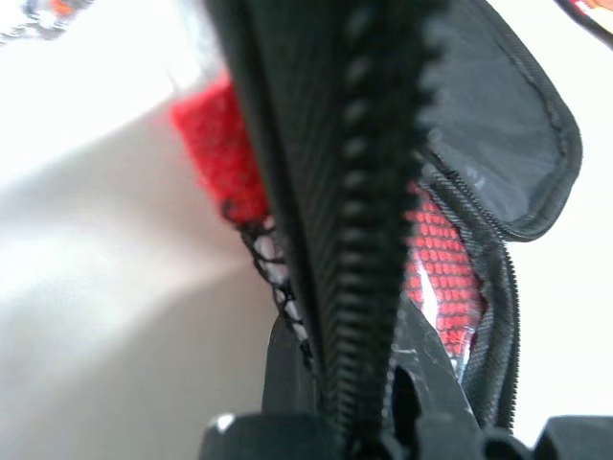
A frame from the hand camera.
1. Out of the spot at pixel x=512, y=42 and the spot at pixel x=430, y=375, which is closer in?
the spot at pixel x=430, y=375
2. Out of the spot at pixel x=317, y=235 and the spot at pixel x=442, y=40, which is closer in?
the spot at pixel x=317, y=235
3. Along the viewing direction, how far away is the spot at pixel x=231, y=73?
0.071 metres
4. I need to know: is the spot at pixel x=348, y=384 over 0.049 metres from the camera? (Y/N)
Y
5. For the log: distance between the spot at pixel x=317, y=235 and the spot at pixel x=348, y=384?
0.028 metres
